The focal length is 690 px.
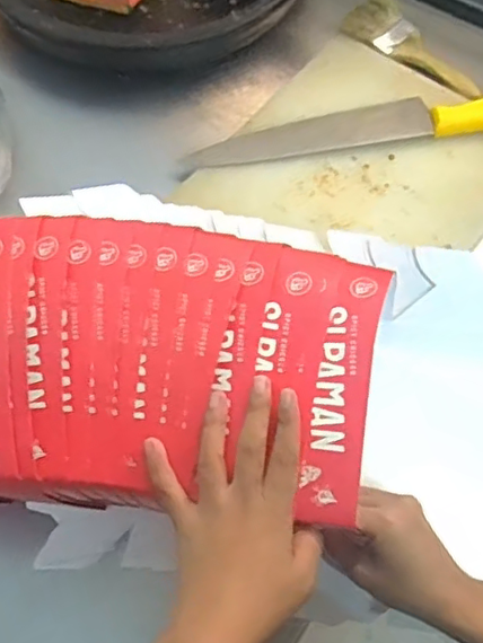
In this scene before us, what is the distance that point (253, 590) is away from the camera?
346 millimetres

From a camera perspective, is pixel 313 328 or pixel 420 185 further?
pixel 420 185

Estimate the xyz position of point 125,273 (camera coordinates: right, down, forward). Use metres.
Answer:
(-0.073, -0.030, 0.439)

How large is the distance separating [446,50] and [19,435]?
1.977 ft

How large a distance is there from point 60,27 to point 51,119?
88 millimetres

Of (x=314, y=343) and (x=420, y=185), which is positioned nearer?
(x=314, y=343)

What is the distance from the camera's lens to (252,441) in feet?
1.273

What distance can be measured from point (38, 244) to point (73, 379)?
0.302 feet

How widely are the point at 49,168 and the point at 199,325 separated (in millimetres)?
355

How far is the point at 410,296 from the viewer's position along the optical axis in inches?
21.03

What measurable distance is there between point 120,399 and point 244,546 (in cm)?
11.8

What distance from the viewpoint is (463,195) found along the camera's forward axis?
0.639 m

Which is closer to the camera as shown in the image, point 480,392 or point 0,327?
point 0,327

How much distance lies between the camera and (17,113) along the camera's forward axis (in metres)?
0.729

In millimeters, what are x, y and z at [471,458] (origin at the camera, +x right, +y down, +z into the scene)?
(173, 103, 508)

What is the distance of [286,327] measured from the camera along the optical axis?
42.0 centimetres

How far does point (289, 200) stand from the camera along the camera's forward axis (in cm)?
64.3

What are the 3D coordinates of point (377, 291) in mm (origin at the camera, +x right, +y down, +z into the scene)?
(82, -18, 416)

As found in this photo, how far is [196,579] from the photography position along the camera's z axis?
359 mm

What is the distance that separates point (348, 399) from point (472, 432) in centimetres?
17.0

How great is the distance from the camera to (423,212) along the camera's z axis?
629mm

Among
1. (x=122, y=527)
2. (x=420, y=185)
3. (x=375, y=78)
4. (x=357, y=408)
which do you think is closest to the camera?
(x=357, y=408)

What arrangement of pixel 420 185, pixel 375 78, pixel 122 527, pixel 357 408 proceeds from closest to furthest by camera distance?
pixel 357 408 → pixel 122 527 → pixel 420 185 → pixel 375 78
